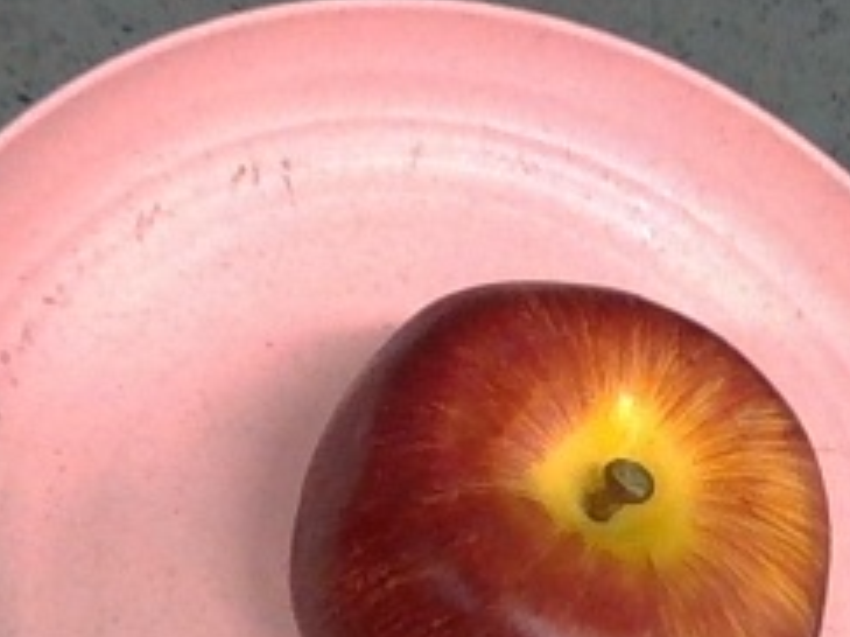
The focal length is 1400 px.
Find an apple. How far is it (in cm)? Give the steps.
Pixel: (557, 544)
Endpoints: (303, 500), (819, 615)
Size in pixels = √((819 - 303)² + (615 - 500)²) = 529 px
Physical size ≈ 7.1 cm
Distance = focal length · physical size / size in pixels = 1400 · 7.1 / 529 = 18.8 cm
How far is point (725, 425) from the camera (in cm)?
19.4
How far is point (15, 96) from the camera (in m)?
0.292
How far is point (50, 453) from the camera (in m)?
0.250
